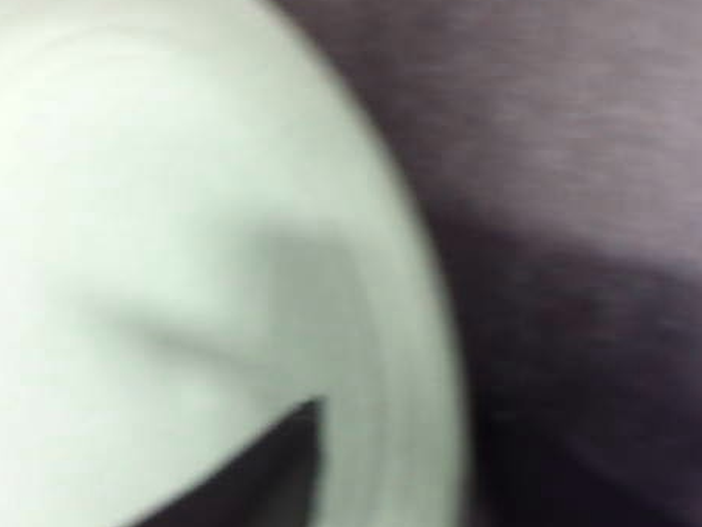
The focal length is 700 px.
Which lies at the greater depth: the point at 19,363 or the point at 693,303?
The point at 19,363.
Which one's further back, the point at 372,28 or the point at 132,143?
The point at 132,143.
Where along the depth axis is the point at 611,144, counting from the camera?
11.5cm.
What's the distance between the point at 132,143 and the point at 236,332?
4.7cm.
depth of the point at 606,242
11.4cm.
